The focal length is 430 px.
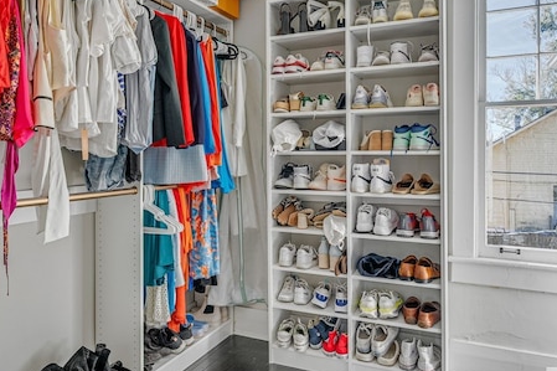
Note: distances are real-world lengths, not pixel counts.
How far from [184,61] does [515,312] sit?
6.83ft

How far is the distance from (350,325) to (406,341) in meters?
0.29

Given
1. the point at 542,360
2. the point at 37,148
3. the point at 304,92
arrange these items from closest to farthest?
the point at 37,148 → the point at 542,360 → the point at 304,92

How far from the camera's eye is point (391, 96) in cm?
245

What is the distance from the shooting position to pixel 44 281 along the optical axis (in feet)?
6.54

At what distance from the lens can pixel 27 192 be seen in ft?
5.80

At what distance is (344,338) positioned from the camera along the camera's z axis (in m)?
2.34

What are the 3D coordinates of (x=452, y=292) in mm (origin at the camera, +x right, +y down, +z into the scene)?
(943, 575, 2386)

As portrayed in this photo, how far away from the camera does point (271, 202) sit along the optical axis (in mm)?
2489

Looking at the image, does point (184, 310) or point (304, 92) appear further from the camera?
point (304, 92)

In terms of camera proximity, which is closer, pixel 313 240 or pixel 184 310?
pixel 184 310

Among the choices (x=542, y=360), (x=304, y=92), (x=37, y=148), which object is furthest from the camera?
(x=304, y=92)

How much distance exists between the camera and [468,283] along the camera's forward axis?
2325mm

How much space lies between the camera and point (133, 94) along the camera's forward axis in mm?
1791

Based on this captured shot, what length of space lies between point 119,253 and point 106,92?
0.83m

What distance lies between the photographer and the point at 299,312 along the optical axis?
2.60 meters

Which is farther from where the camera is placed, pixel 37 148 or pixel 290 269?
pixel 290 269

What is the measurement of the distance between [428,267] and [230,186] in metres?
1.15

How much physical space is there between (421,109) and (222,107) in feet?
3.65

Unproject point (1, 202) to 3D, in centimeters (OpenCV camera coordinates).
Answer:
(-93, 6, 144)

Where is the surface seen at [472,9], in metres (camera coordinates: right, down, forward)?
(1.02, -0.93, 2.21)

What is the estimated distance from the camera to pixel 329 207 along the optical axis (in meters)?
2.51

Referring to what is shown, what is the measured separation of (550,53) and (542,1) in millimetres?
274
